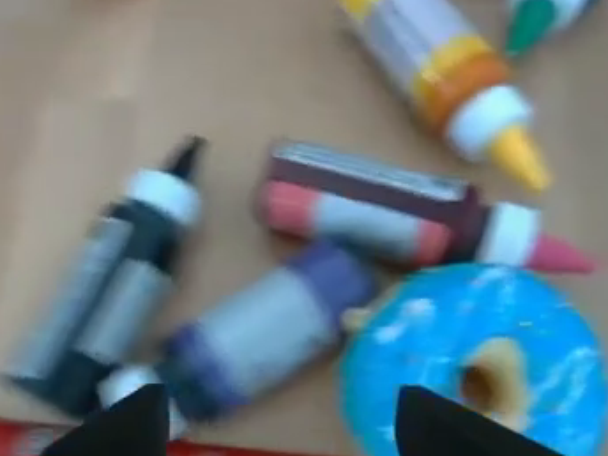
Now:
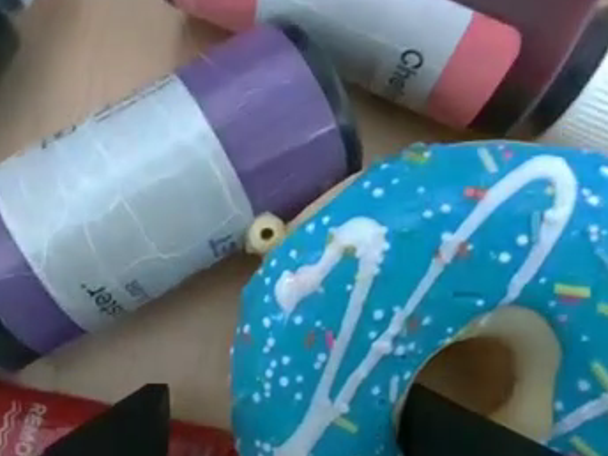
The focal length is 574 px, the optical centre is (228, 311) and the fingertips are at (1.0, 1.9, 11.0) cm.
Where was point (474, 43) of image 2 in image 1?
[424, 233]
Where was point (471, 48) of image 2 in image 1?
[423, 236]
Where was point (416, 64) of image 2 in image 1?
[399, 246]
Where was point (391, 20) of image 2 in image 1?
[383, 229]
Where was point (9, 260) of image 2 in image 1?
[209, 358]
